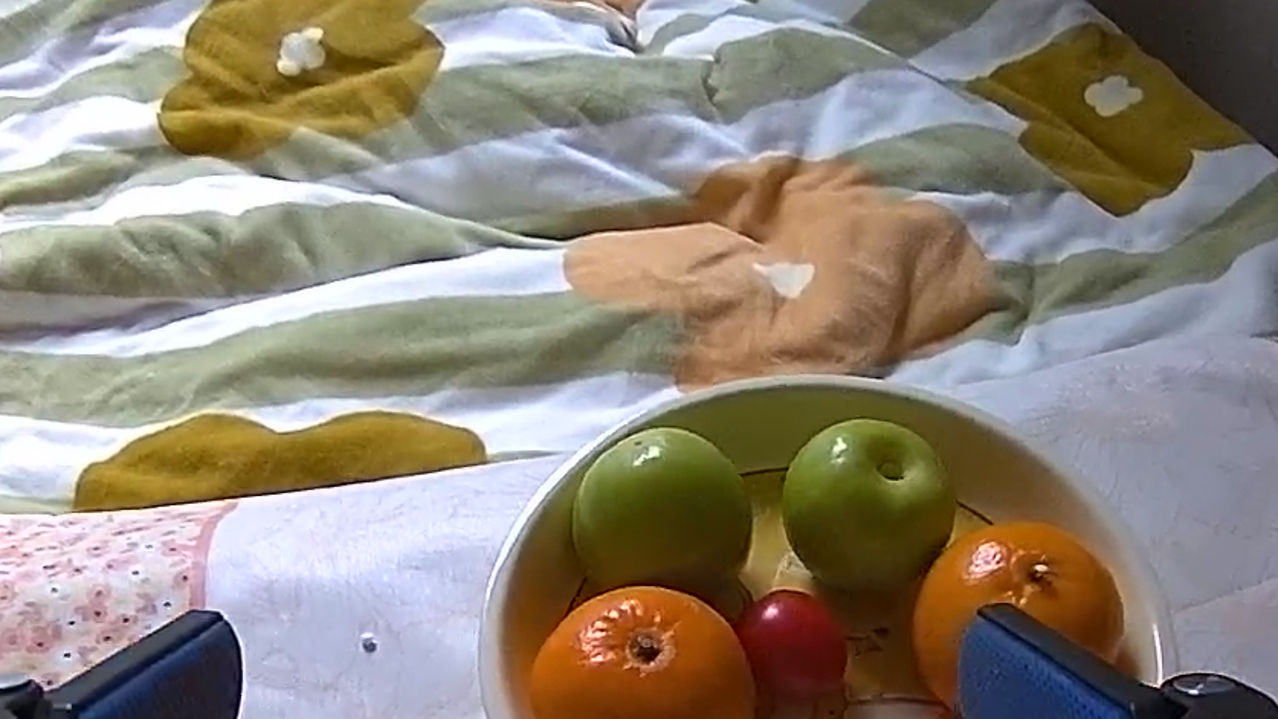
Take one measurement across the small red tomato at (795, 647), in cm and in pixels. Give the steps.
True span ≈ 3.3 cm
Edges: (774, 592), (815, 699)
Span in pixels = √((815 - 774)² + (699 - 592)²) = 115 px
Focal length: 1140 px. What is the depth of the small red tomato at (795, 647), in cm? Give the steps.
Distance = focal length × true span / span in pixels = 1140 × 3.3 / 115 = 32.7 cm
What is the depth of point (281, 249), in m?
0.796
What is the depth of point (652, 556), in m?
0.324
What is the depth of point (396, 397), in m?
0.693
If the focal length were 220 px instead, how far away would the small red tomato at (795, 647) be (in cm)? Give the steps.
Distance = focal length × true span / span in pixels = 220 × 3.3 / 115 = 6.3 cm
